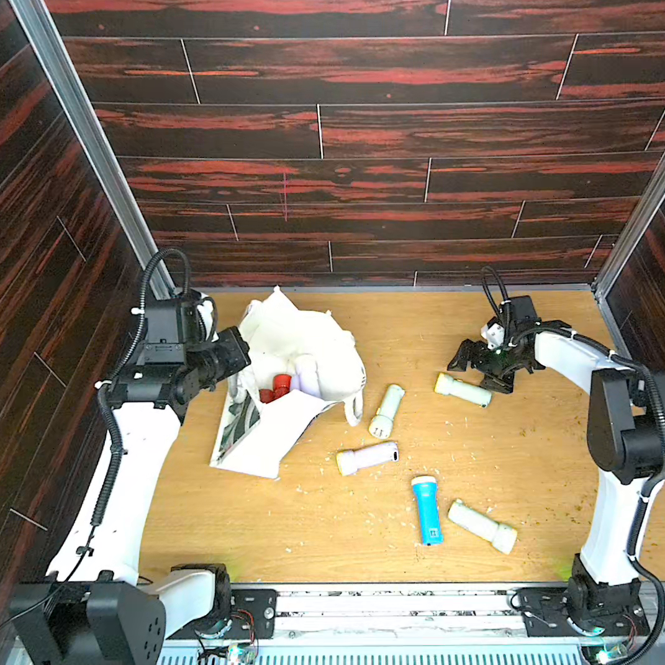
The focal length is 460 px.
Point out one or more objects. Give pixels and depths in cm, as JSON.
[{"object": "blue flashlight", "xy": [426, 495], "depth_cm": 84.8}]
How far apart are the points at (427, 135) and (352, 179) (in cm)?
18.4
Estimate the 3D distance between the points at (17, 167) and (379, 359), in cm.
75.6
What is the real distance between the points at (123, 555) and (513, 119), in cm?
92.8
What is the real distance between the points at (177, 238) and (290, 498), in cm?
68.4
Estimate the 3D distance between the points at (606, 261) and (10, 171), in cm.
127.2
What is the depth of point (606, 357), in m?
0.609
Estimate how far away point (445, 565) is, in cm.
80.5
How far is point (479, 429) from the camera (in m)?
0.971
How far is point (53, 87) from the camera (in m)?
0.820
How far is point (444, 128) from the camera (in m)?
0.896
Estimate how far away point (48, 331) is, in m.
0.806
